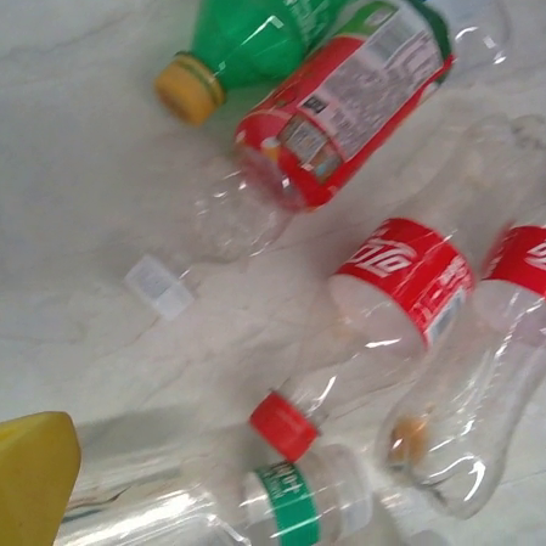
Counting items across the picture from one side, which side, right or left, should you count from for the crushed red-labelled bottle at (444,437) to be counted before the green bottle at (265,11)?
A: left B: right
B: right
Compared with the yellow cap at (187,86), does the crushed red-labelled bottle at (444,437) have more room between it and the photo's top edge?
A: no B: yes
B: yes
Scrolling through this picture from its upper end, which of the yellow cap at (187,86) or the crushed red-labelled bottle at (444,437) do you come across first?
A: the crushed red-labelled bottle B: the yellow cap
B: the yellow cap
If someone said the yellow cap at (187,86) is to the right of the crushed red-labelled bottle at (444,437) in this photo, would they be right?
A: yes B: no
B: no
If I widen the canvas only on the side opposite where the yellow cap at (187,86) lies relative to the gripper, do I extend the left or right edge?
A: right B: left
A: right
